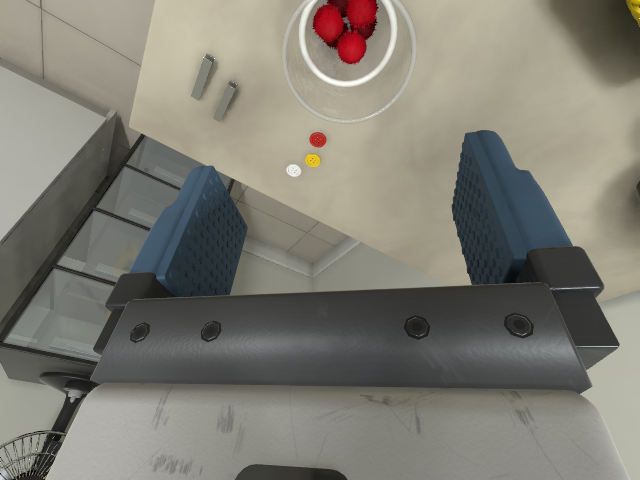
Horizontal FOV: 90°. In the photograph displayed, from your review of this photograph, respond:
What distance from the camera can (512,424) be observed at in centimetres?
4.8

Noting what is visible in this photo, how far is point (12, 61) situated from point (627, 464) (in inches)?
77.49

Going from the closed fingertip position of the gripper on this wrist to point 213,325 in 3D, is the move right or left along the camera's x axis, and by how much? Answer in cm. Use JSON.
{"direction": "left", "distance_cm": 3.0}

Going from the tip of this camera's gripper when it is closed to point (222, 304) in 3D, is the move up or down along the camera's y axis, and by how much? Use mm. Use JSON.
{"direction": "down", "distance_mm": 36}

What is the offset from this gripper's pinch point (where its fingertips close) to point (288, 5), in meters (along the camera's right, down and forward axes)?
(-0.036, -0.194, 0.162)

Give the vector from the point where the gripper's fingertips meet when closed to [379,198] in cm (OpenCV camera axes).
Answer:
(8.2, -4.1, 34.4)

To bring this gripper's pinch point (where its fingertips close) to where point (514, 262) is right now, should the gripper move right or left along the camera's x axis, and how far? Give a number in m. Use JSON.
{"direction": "right", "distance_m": 0.039}

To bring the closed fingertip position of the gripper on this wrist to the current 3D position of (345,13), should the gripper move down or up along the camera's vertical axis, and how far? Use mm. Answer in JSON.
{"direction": "up", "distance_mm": 164}

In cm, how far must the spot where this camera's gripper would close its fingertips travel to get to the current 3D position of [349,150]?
29.8

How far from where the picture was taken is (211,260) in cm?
11.7

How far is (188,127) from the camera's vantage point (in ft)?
1.306

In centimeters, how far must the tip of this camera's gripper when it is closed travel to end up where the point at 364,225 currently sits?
39.9

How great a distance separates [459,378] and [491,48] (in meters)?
0.359

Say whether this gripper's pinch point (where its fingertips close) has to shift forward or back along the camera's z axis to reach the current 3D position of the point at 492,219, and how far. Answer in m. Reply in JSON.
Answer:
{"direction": "back", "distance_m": 0.044}

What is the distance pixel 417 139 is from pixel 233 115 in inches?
8.89

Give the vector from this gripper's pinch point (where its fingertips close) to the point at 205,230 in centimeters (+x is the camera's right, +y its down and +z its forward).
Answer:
(-4.9, 1.8, -1.4)

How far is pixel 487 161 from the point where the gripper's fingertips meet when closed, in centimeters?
5.5

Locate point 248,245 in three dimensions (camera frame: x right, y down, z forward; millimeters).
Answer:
(-392, 30, 1742)

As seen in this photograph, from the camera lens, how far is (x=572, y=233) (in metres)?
0.507

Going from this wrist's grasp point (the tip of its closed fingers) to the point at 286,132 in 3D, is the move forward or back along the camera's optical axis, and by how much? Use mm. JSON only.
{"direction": "forward", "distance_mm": 266}
